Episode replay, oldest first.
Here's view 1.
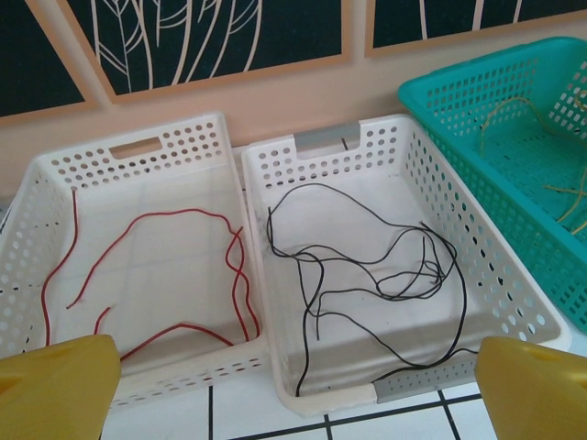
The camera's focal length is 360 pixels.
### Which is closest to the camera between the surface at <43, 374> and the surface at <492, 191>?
The surface at <43, 374>.

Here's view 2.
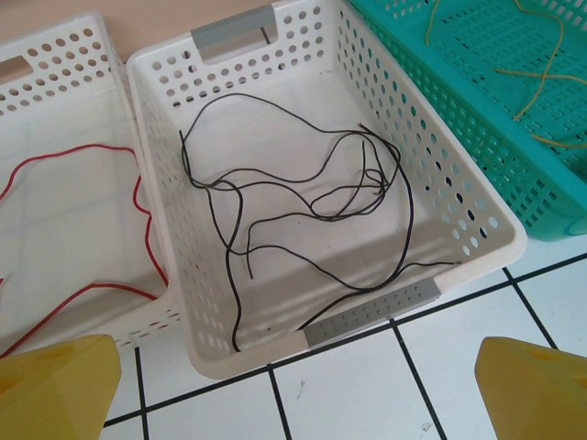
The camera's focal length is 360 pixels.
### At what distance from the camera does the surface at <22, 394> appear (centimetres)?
6 centimetres.

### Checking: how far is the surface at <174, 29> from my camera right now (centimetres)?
44 centimetres.

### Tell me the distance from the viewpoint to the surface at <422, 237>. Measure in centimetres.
30 centimetres.

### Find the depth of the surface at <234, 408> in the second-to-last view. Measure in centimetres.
32 centimetres.

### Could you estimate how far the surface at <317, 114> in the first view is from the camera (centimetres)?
55 centimetres.

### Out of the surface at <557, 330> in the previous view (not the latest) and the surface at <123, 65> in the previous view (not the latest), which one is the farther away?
The surface at <123, 65> in the previous view (not the latest).

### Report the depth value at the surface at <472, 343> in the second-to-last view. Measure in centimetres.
33 centimetres.

